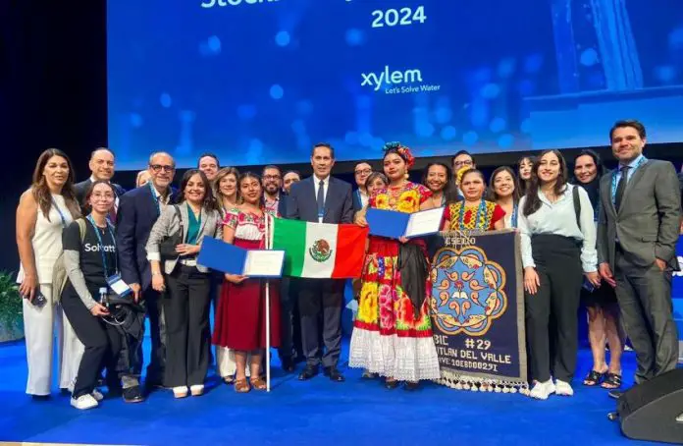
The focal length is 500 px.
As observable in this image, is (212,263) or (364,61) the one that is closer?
(212,263)

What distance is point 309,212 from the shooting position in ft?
13.4

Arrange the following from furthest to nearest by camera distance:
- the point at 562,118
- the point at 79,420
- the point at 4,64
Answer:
1. the point at 4,64
2. the point at 562,118
3. the point at 79,420

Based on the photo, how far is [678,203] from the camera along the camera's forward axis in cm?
306

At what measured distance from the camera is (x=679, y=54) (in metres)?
4.99

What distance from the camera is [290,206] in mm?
4176

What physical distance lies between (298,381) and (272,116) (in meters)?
3.42

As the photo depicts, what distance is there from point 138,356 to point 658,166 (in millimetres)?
3747

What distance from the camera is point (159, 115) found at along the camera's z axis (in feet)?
20.9

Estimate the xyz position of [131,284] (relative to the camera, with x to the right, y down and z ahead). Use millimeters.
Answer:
(-1437, 419, 3379)

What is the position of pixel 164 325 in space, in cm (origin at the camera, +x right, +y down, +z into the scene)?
(-129, 75, 360)

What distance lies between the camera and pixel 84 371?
10.7 feet

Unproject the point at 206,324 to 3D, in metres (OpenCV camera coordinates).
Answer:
(-0.96, 0.72, 3.52)

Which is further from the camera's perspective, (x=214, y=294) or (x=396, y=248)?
(x=214, y=294)

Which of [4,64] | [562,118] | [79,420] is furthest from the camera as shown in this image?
[4,64]

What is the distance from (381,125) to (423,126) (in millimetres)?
487

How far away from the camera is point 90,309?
328 cm

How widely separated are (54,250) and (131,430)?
1500mm

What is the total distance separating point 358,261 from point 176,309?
4.40 ft

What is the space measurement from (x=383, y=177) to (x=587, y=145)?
8.03 ft

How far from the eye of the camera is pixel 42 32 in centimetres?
683

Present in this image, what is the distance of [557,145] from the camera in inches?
212

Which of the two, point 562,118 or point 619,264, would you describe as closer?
point 619,264
